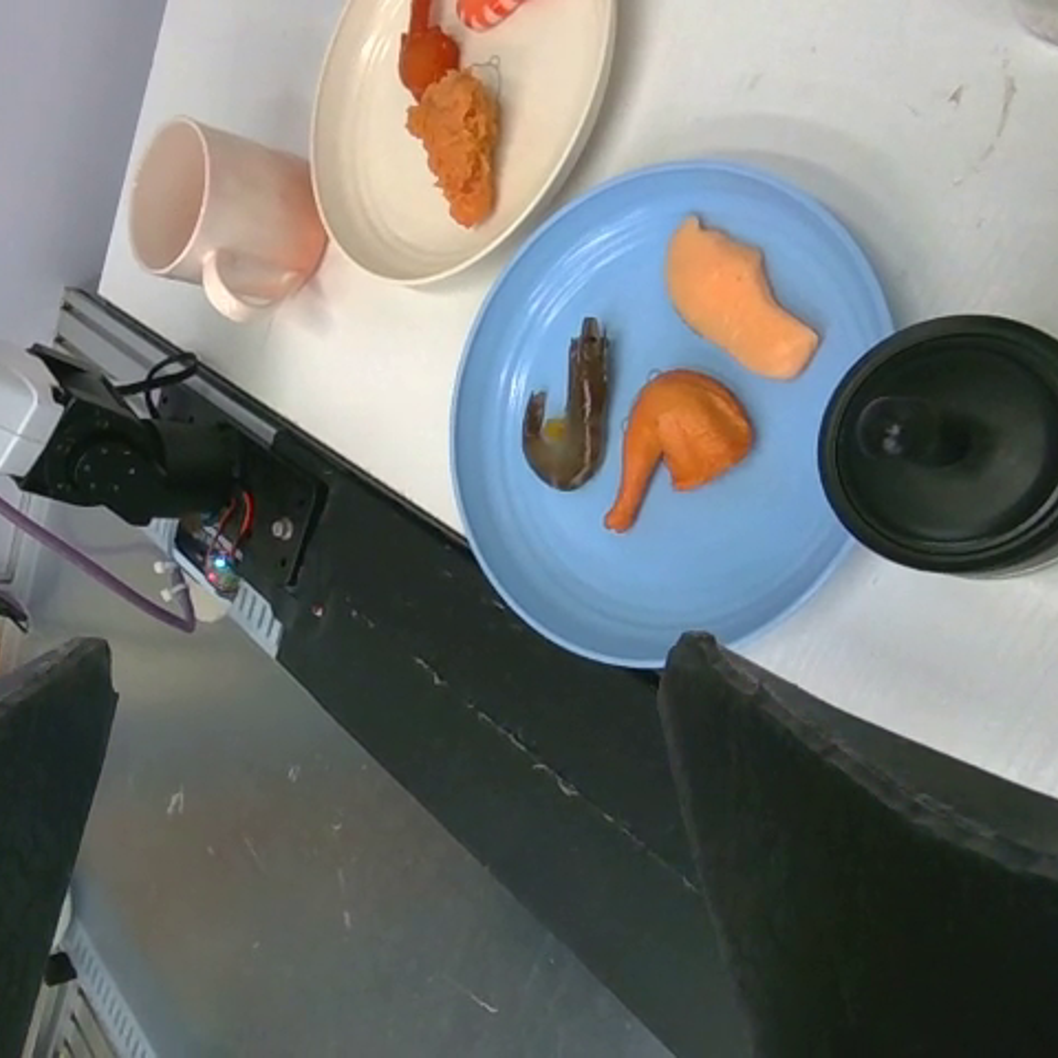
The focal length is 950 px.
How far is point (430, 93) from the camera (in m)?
0.455
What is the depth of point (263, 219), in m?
0.530
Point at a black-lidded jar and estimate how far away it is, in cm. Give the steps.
Position in the image: (981, 441)
Opposite edges: (999, 318), (999, 576)
Size in the image = 576 - 318 = 258 px
Real size ≈ 5.9 cm
Distance from the camera = focal length * real size / size in the image = 950 * 5.9 / 258 = 21.7 cm
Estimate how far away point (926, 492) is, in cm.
22.4
